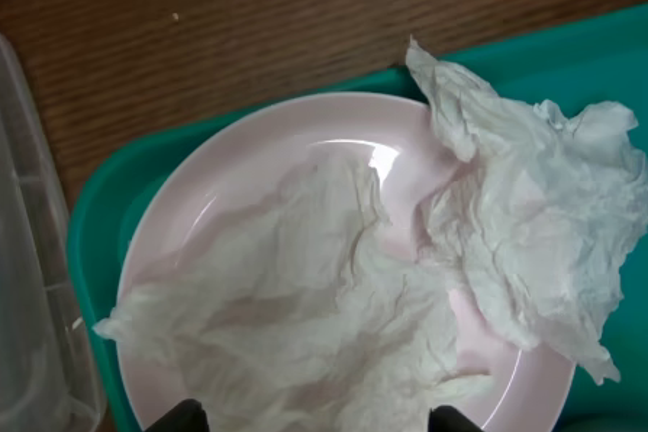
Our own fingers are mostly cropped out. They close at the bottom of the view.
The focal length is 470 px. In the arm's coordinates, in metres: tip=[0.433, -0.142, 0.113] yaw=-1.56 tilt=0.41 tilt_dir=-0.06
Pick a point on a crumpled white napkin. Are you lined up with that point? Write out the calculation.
Crumpled white napkin: at (332, 337)
Where the gripper would land: (308, 323)
Error right in the picture ≈ 0.010 m
Error up in the picture ≈ -0.006 m
Picture right, in the arm's axes = (cos(yaw), sin(yaw)) = (cos(-1.56), sin(-1.56)) = (0.011, -1.000)
Picture up, in the arm's axes = (-sin(yaw), cos(yaw)) = (1.000, 0.011)
Move = error right × picture right + error up × picture up = 0.010 × (0.011, -1.000) + (-0.006) × (1.000, 0.011) = (-0.006, -0.010) m
Target = tip + move = (0.433, -0.142) + (-0.006, -0.010) = (0.427, -0.152) m
Length of the move = √((-0.006)² + (-0.010)²) = 0.012 m
Lined up (within 0.02 m)? 0.012 < 0.02, so yes
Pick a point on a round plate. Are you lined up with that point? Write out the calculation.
Round plate: at (218, 186)
Where the gripper would land: (308, 323)
Error right in the picture ≈ -0.037 m
Error up in the picture ≈ 0.057 m
Picture right, in the arm's axes = (cos(yaw), sin(yaw)) = (cos(-1.56), sin(-1.56)) = (0.011, -1.000)
Picture up, in the arm's axes = (-sin(yaw), cos(yaw)) = (1.000, 0.011)
Move = error right × picture right + error up × picture up = -0.037 × (0.011, -1.000) + 0.057 × (1.000, 0.011) = (0.057, 0.038) m
Target = tip + move = (0.433, -0.142) + (0.057, 0.038) = (0.490, -0.104) m
Length of the move = √(0.057² + 0.038²) = 0.069 m
Lined up (within 0.02 m)? 0.069 ≥ 0.02, so no
